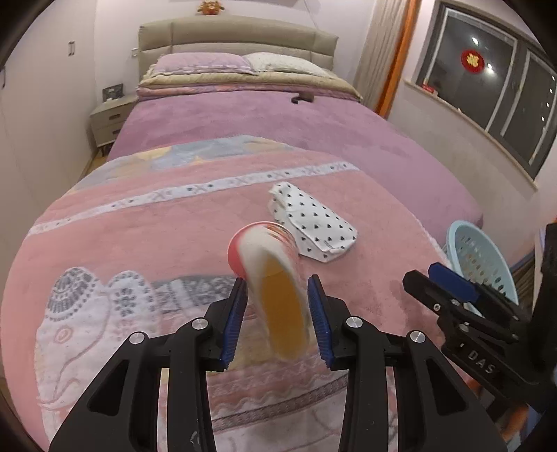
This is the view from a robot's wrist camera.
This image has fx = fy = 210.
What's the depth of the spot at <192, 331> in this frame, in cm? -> 6.8 cm
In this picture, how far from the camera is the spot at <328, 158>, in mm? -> 288 mm
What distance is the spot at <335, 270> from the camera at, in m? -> 0.184 m
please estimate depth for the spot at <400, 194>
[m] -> 0.644 m
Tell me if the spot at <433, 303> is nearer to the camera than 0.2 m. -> Yep
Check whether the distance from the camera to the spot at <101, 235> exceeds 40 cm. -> Nope
